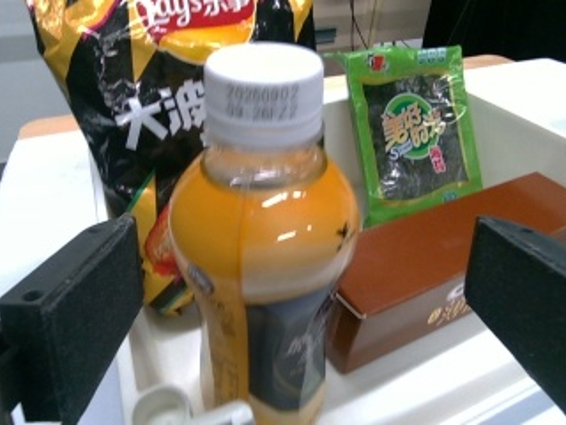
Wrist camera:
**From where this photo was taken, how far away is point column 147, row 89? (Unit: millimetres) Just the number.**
177

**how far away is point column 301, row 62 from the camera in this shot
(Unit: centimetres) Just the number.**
9.4

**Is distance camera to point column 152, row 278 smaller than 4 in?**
no

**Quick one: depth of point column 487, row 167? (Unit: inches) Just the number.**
12.4

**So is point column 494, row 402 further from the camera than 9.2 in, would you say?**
no

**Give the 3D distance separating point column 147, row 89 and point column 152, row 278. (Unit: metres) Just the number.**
0.098

